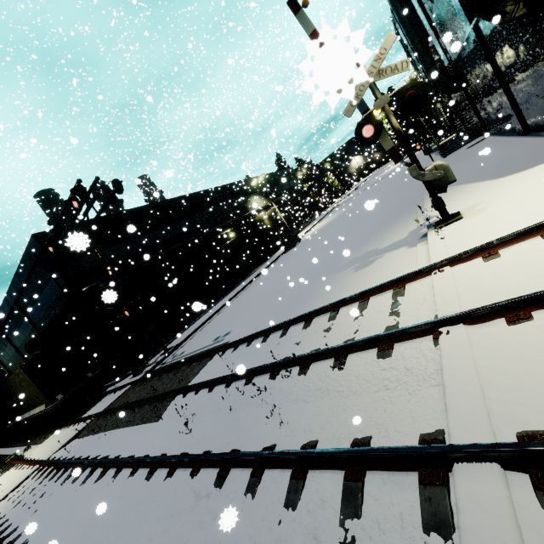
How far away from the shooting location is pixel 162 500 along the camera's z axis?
4.54 meters

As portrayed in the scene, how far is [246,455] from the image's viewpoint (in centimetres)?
391

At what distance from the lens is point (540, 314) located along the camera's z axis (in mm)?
3238

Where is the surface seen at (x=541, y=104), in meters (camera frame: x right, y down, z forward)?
(9.42, -5.85, 9.52)

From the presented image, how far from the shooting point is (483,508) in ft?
6.55

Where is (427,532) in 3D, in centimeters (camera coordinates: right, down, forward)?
(122, 206, 215)

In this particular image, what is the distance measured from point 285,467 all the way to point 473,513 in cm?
212

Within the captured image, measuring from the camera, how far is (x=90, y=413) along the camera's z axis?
47.2ft

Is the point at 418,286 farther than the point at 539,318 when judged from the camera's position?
Yes

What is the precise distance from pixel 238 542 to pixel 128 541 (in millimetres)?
2355

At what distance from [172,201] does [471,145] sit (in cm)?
2483

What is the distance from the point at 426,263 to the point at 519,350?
3.97m

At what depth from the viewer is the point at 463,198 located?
8992 millimetres

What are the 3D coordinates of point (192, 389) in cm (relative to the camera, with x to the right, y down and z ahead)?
(-247, 365, 844)

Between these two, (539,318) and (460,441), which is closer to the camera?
(460,441)

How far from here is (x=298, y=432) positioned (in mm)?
3973

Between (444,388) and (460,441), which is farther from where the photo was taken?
(444,388)

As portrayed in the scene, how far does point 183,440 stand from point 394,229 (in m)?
10.8

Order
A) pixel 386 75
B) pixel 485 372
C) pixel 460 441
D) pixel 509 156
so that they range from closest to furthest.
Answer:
pixel 460 441 < pixel 485 372 < pixel 386 75 < pixel 509 156

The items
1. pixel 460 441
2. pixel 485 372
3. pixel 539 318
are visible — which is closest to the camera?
pixel 460 441

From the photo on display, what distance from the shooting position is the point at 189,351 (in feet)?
48.2

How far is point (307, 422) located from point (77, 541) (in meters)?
4.94

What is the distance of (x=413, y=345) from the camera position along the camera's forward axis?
4.13 m
